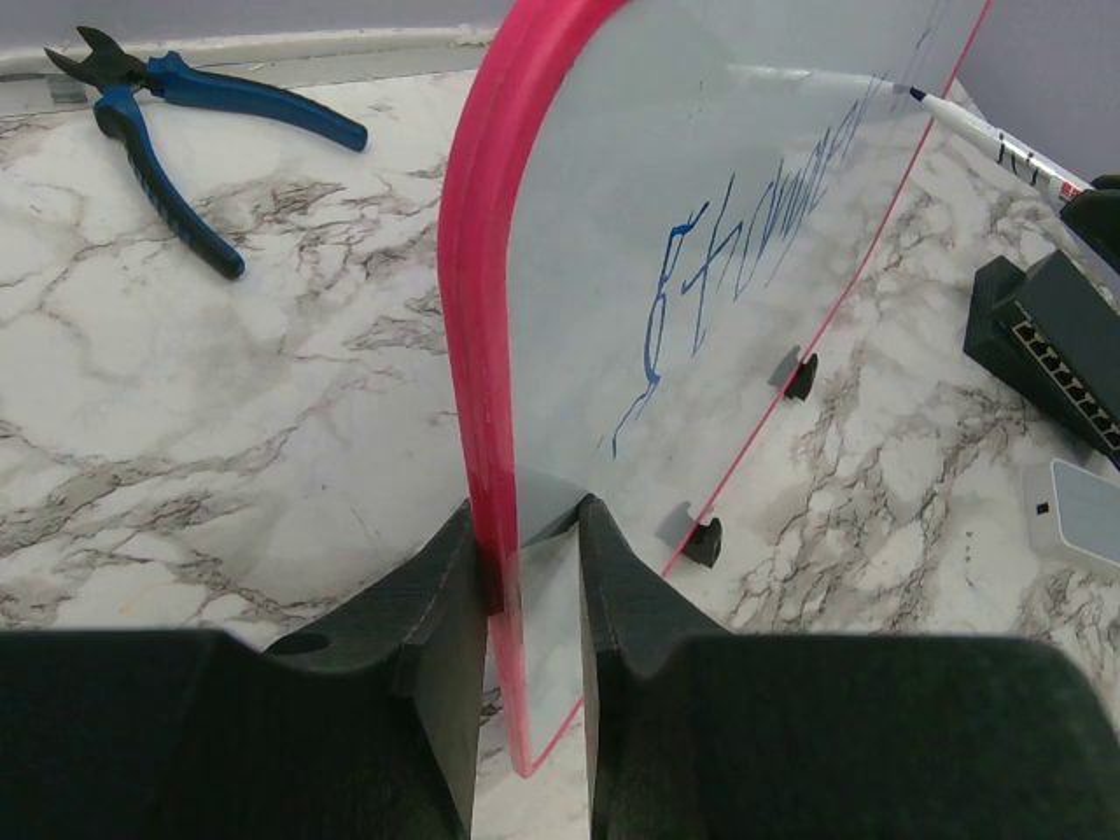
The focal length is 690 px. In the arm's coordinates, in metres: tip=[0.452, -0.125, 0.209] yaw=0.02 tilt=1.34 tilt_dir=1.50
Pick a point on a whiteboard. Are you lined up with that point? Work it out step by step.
Whiteboard: at (671, 196)
Going straight down, the gripper lands at: (534, 515)
Gap right in the picture ≈ 0.002 m
Gap up in the picture ≈ 0.034 m
Picture right, in the arm's axes = (cos(yaw), sin(yaw)) = (cos(0.02), sin(0.02)) = (1.000, 0.020)
Picture up, in the arm's axes = (-sin(yaw), cos(yaw)) = (-0.020, 1.000)
Move = gap right * picture right + gap up * picture up = 0.002 * (1.000, 0.020) + 0.034 * (-0.020, 1.000) = (0.001, 0.034) m
Target = tip + move = (0.452, -0.125) + (0.001, 0.034) = (0.453, -0.091) m
Length of the move = sqrt(0.001^2 + 0.034^2) = 0.034 m
Lined up (within 0.02 m)? 0.034 >= 0.02, so no
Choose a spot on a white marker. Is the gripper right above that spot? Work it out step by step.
White marker: at (1056, 182)
Going straight down, the gripper lands at: (534, 515)
Gap right in the picture ≈ 0.196 m
Gap up in the picture ≈ 0.144 m
Picture right, in the arm's axes = (cos(yaw), sin(yaw)) = (cos(0.02), sin(0.02)) = (1.000, 0.020)
Picture up, in the arm's axes = (-sin(yaw), cos(yaw)) = (-0.020, 1.000)
Move = gap right * picture right + gap up * picture up = 0.196 * (1.000, 0.020) + 0.144 * (-0.020, 1.000) = (0.193, 0.148) m
Target = tip + move = (0.452, -0.125) + (0.193, 0.148) = (0.645, 0.023) m
Length of the move = sqrt(0.193^2 + 0.148^2) = 0.243 m
Lined up (within 0.02 m)? 0.243 >= 0.02, so no
